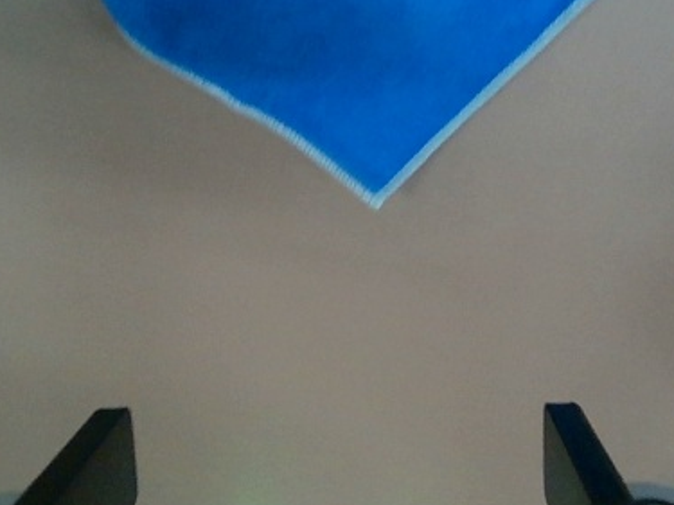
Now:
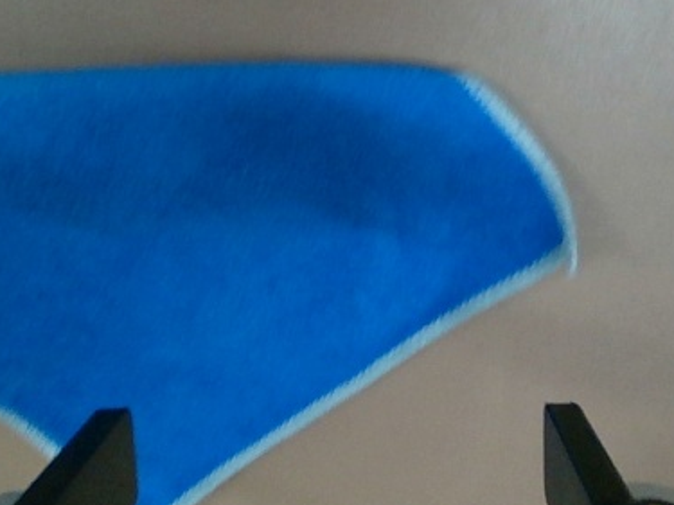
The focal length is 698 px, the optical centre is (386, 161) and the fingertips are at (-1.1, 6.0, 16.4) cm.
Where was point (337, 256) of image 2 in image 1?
out of view
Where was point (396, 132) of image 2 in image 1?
out of view
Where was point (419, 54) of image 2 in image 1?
out of view
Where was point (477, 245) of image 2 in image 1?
out of view
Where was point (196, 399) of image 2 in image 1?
[406, 87]
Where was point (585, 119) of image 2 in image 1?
out of view
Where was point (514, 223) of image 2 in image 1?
out of view
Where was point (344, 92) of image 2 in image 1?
out of view
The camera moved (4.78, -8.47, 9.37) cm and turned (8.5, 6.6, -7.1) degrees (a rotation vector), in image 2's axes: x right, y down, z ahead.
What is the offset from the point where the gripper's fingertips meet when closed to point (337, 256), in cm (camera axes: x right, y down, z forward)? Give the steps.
Same point in image 1: out of view, so can't triangulate
Estimated depth ≈ 25.7 cm
Right of the camera = (x − centre x) × depth / focal length = (337 − 386) × 25.7 / 698 = -1.8 cm
Down from the camera = (y − centre y) × depth / focal length = (256 − 161) × 25.7 / 698 = 3.5 cm
From the fingertips = (right, down, depth) − fingertips = (-1.8, 3.5, 25.7) − (-1.1, 6.0, 16.4) = (-0.7, -2.5, 9.3) cm
Would the fingertips close on that exact spot? no
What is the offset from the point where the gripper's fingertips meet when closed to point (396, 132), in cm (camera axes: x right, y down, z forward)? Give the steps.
Same point in image 1: out of view, so can't triangulate
Estimated depth ≈ 24.0 cm
Right of the camera = (x − centre x) × depth / focal length = (396 − 386) × 24.0 / 698 = 0.3 cm
Down from the camera = (y − centre y) × depth / focal length = (132 − 161) × 24.0 / 698 = -1.0 cm
From the fingertips = (right, down, depth) − fingertips = (0.3, -1.0, 24.0) − (-1.1, 6.0, 16.4) = (1.4, -7.0, 7.6) cm
Would the fingertips close on that exact spot? no
